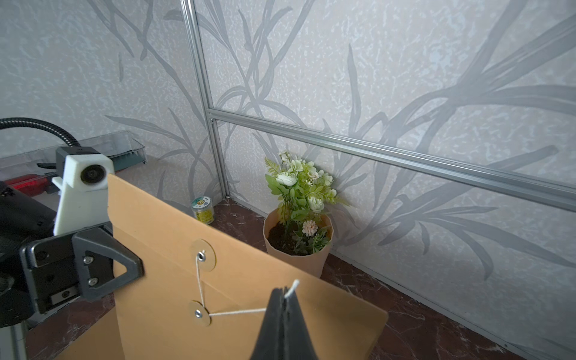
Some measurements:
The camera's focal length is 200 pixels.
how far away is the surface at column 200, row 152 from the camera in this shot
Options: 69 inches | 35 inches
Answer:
35 inches
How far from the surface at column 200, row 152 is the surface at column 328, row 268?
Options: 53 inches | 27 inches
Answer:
27 inches
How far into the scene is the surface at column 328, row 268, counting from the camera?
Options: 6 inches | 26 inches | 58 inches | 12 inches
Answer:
26 inches
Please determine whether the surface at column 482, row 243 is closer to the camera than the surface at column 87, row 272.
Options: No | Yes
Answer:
No
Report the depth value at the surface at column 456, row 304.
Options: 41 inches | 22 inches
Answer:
22 inches
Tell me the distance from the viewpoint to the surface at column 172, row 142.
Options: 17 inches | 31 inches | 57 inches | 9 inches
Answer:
31 inches
